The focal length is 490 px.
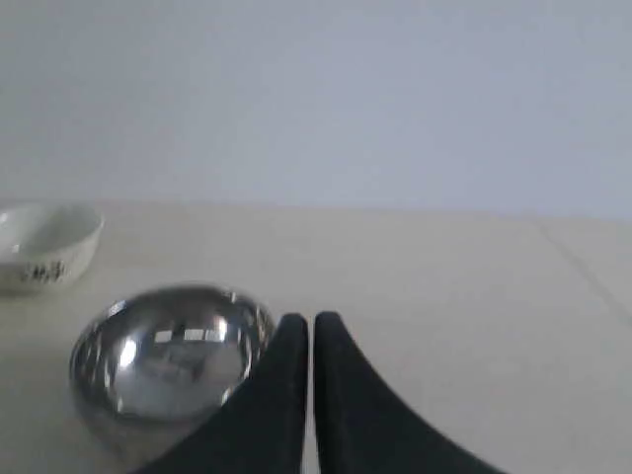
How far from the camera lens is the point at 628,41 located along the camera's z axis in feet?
2.055

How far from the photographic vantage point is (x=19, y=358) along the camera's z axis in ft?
1.335

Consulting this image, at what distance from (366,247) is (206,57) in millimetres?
308

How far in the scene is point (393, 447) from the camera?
6.4 cm

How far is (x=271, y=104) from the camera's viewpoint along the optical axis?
0.637 metres

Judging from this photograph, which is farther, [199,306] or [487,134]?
[487,134]

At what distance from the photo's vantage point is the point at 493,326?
1.589 ft

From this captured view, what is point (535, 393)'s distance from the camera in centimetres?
40.4

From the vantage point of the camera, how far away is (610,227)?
0.714m

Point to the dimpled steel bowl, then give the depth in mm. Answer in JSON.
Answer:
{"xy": [171, 357], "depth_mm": 364}

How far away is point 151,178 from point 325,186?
0.244m

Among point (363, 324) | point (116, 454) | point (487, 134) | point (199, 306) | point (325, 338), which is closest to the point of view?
point (325, 338)

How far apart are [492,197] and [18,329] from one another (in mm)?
618

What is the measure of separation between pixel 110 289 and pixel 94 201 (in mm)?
234

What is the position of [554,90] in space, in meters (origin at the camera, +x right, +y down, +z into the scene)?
(0.318, -0.168, 0.652)

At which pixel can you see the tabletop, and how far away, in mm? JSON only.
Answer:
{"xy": [584, 261], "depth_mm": 616}

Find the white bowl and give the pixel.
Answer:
[41,247]

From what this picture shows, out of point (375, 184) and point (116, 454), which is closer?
point (116, 454)

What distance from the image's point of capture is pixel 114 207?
0.680m

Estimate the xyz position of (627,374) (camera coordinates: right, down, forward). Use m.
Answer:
(0.275, 0.139, 0.431)
